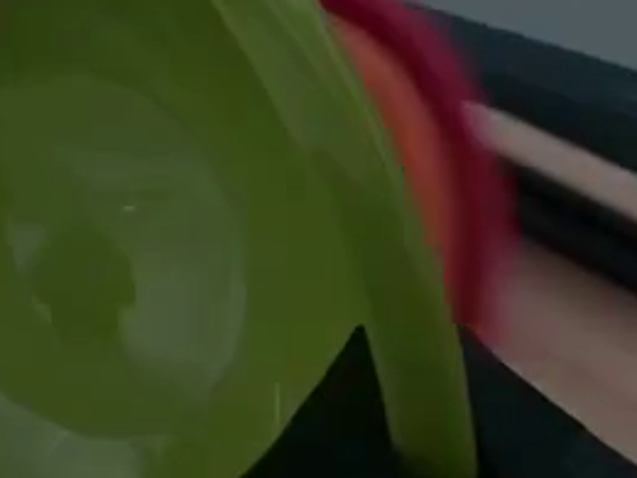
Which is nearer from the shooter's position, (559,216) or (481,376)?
(481,376)

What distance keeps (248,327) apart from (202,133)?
33 mm

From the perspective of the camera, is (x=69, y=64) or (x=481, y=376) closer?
(x=481, y=376)

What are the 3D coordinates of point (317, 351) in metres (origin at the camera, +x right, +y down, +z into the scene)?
(0.000, 0.018, 0.125)

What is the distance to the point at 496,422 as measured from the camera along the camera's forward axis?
0.075 m

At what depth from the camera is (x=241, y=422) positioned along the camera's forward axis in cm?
13.6

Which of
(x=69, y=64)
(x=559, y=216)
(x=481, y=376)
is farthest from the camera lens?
(x=559, y=216)

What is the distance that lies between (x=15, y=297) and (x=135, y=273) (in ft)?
0.083

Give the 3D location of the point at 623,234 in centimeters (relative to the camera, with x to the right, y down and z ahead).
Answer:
(11.8, -0.2, 30.6)

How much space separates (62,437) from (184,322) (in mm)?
34

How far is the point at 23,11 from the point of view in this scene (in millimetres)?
132

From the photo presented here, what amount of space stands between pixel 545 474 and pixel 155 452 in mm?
94

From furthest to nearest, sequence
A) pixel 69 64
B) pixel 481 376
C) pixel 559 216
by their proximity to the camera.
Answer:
1. pixel 559 216
2. pixel 69 64
3. pixel 481 376

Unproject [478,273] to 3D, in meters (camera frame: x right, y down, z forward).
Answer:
(0.048, 0.010, 0.237)

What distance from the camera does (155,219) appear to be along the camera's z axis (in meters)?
0.138

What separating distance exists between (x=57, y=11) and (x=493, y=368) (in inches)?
3.62

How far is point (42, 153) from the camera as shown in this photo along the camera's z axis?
5.54 inches

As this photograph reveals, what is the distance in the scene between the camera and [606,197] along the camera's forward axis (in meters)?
0.313

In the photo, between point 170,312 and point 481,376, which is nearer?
point 481,376

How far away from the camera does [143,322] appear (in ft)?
0.466

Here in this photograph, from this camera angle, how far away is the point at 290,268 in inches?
5.03

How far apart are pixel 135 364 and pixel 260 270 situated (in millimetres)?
31

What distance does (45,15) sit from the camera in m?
0.132
